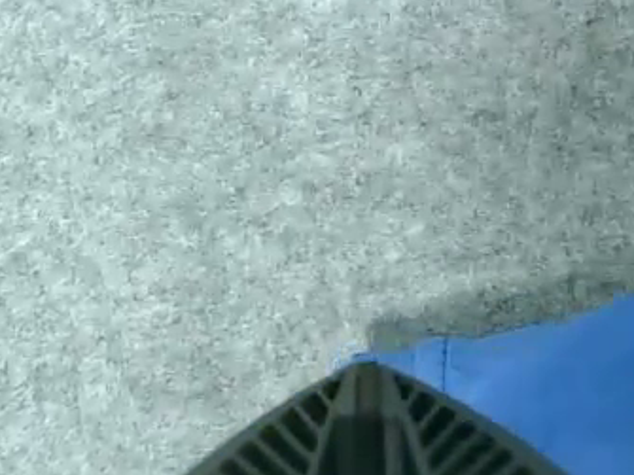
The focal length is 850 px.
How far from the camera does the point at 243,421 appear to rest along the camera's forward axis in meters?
0.233

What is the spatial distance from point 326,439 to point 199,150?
0.143 m

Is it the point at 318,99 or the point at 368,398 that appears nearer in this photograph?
the point at 368,398

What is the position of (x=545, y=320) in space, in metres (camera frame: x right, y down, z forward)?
(0.060, 0.022, 0.217)

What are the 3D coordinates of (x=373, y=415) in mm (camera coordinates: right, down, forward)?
(8, 25, 120)

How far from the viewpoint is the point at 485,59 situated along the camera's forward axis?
0.226 metres

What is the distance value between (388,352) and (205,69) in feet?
0.308

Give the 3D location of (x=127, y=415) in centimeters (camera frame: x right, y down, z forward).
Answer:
(-5.1, 4.8, 24.1)

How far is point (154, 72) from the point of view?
247 millimetres

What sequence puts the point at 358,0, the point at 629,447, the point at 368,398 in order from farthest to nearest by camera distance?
the point at 358,0
the point at 629,447
the point at 368,398

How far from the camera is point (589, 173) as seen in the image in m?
0.218

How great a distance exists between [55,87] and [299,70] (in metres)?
0.070

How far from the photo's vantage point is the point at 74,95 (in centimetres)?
25.1

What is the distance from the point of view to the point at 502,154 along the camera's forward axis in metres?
0.223

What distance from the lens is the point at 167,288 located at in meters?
0.241

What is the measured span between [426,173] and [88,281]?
0.323ft

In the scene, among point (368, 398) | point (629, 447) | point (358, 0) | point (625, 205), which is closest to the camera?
point (368, 398)

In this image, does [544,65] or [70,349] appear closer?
[544,65]

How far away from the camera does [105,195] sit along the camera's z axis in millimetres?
247

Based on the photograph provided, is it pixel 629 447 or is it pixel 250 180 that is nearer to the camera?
pixel 629 447

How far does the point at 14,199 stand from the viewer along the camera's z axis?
0.832 ft

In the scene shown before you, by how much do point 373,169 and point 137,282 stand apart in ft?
0.237

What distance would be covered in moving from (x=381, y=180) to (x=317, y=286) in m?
0.034
